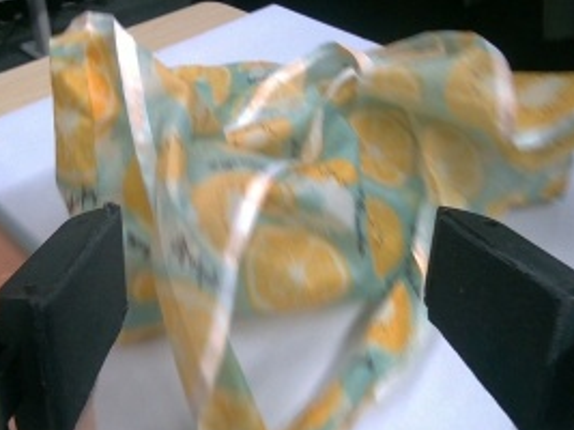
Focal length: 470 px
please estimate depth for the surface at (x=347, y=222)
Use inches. 9.4 inches
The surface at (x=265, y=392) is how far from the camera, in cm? 22.0 centimeters
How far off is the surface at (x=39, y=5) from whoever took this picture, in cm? 159.9 centimeters
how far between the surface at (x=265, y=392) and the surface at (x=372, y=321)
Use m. 0.072 meters
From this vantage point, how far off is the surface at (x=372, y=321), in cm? 25.7 centimeters
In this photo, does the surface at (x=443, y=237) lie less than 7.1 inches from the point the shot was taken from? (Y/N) Y
